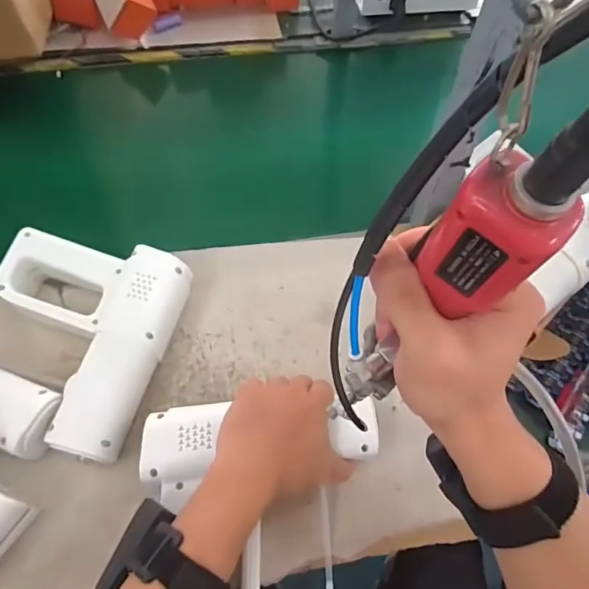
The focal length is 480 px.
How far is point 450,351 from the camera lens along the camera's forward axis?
212 millimetres

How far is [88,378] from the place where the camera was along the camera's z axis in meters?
0.450

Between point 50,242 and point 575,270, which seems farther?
point 50,242

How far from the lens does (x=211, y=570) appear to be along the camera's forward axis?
32.2 cm

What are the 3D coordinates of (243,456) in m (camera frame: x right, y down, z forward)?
(-0.040, 0.128, 0.377)

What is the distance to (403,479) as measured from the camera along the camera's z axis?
46.1cm

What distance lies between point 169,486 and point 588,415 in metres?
0.421

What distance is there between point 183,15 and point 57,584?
877 mm

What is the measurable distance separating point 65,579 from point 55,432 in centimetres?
12.7

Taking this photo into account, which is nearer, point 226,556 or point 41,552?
point 226,556

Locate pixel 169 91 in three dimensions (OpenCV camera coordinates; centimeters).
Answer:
(-23.5, -38.3, 92.4)

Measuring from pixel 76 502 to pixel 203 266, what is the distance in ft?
0.877

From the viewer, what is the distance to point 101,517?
17.41 inches

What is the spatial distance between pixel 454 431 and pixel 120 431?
32.6cm

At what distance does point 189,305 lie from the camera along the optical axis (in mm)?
545

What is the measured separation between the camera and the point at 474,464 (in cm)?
25.3

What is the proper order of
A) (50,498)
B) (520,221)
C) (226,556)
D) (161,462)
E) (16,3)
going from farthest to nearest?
(16,3) → (50,498) → (161,462) → (226,556) → (520,221)

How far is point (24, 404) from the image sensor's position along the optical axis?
1.464 feet

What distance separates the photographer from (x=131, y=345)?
0.461 meters

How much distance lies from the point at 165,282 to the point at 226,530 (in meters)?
0.251

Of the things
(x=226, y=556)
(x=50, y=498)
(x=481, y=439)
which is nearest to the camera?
(x=481, y=439)

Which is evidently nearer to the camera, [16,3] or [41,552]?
[41,552]

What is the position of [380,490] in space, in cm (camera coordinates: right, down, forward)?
(8.4, 19.2, 46.1)
